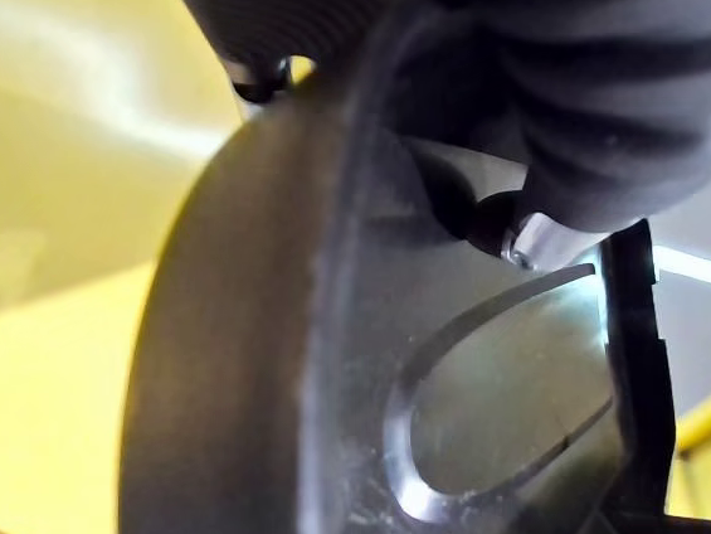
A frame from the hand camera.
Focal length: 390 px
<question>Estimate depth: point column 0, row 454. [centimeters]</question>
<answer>Somewhere near 14.4 cm.</answer>
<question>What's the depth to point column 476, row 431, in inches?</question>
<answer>I'd say 4.7 in.</answer>
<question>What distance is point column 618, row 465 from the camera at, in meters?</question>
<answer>That's 0.185 m.</answer>
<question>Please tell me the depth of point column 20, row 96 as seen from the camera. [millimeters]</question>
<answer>Its depth is about 129 mm.</answer>
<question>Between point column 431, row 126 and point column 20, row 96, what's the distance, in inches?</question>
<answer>That's roughly 5.0 in.</answer>
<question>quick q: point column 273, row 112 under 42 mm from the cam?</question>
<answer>no</answer>
